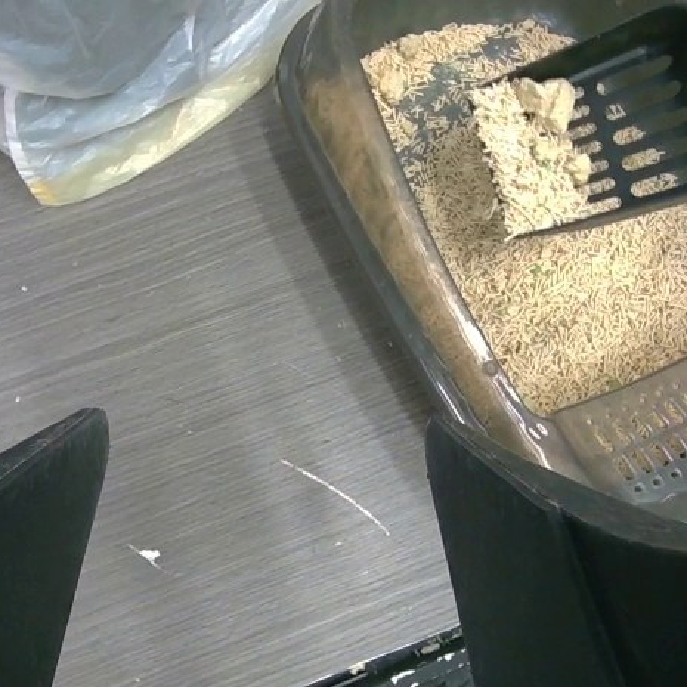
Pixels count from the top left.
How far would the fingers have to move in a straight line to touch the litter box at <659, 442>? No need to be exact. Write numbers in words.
twenty-four centimetres

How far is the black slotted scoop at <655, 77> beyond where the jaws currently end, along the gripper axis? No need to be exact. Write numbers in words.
twenty-one centimetres

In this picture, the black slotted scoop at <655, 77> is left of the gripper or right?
right

